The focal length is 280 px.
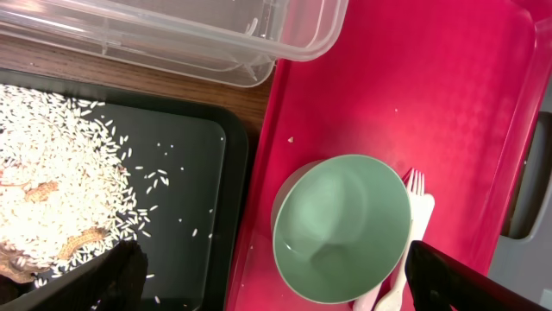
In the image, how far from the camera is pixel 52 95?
18.1 cm

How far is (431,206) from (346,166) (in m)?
0.12

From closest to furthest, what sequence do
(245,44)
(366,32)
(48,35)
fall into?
(245,44) → (48,35) → (366,32)

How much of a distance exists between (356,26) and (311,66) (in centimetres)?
5.4

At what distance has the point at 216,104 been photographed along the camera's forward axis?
0.22 m

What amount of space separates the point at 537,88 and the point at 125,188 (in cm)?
41.8

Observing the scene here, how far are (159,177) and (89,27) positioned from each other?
0.11 metres

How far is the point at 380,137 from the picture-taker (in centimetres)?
26.3

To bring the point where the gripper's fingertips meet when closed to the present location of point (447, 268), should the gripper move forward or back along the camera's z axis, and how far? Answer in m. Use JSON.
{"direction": "back", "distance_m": 0.022}

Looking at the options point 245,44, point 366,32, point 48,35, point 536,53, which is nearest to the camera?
point 245,44

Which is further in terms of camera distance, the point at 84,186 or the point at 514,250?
the point at 514,250

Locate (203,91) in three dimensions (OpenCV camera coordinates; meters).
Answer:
(-0.055, -0.049, 0.212)

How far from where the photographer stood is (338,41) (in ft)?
0.77

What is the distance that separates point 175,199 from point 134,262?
0.13 metres

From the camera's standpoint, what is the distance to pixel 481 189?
31.5cm

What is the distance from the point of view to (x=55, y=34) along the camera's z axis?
0.18 meters

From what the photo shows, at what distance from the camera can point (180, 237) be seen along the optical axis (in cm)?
22.1

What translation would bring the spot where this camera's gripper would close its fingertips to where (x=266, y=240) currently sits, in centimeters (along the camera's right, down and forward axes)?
(-0.7, 4.0, 14.9)

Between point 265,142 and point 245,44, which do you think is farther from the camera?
point 265,142

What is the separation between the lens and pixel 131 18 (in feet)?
0.33

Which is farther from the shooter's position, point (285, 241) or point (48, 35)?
point (285, 241)

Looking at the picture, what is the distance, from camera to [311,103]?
0.24 metres

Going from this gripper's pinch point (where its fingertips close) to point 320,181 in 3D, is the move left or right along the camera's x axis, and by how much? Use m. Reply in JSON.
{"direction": "right", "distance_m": 0.040}

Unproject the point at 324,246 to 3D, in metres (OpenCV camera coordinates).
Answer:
(0.045, 0.084, 0.261)

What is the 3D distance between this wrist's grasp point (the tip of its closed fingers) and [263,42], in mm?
85

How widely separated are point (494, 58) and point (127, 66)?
0.35 meters

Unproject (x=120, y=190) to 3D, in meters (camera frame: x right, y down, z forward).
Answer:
(-0.113, 0.025, 0.202)
